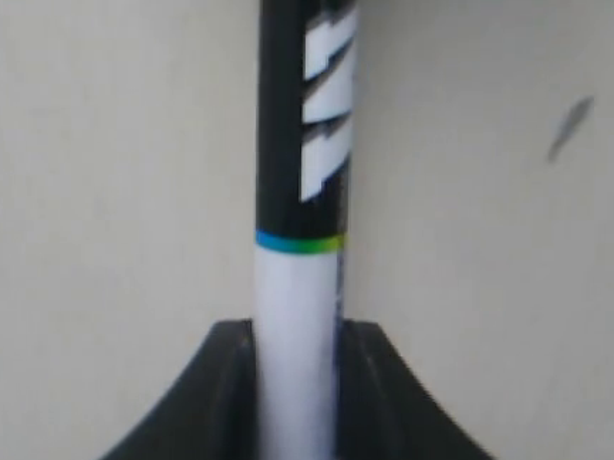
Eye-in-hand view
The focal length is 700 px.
[INFO] line length the marker at (294, 305) to pixel (309, 254): 8 millimetres
[INFO] viewer distance to the marker at (294, 305): 104 millimetres
[INFO] pixel (309, 254) range from camera: 102 millimetres
[INFO] measured distance pixel (135, 16) to pixel (40, 378): 125 millimetres
[INFO] direct distance pixel (40, 145)–pixel (159, 50): 45 millimetres
[INFO] pixel (40, 378) depth estimate: 215 millimetres
